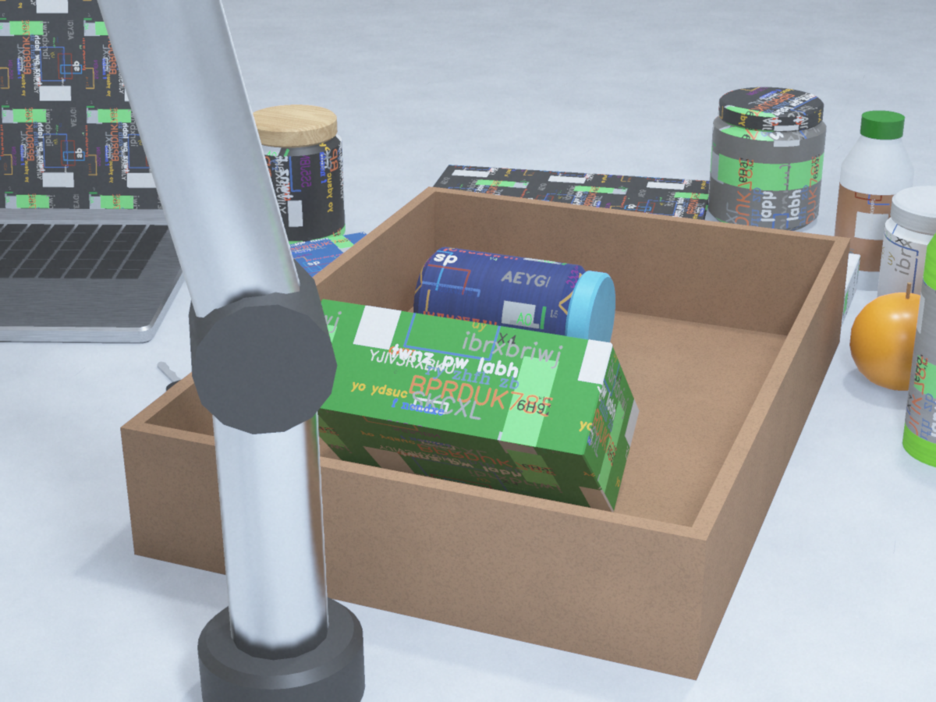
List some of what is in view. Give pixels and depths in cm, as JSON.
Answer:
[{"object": "bottle", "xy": [872, 189], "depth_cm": 109.7}]

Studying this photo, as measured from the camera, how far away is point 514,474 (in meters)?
0.82

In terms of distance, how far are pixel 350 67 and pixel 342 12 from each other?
276 mm

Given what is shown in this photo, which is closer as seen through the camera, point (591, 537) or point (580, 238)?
point (591, 537)

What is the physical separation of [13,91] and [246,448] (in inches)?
27.69

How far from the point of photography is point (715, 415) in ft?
3.10

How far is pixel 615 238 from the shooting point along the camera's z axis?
42.08 inches

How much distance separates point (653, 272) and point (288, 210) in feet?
0.96

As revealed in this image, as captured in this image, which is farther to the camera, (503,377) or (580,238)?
(580,238)

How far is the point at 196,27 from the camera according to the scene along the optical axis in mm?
554

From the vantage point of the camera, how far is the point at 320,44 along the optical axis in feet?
5.97

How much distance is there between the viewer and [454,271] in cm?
99.0

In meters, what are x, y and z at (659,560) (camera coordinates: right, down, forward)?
(0.085, 0.093, 0.691)

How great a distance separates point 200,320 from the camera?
1.992 feet

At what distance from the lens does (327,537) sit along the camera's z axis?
75.7 centimetres

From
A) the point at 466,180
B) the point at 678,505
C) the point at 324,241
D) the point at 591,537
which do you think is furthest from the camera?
the point at 466,180

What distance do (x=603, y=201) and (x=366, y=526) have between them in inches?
23.37

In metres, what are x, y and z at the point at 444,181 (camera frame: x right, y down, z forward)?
(-0.020, -0.145, 1.328)
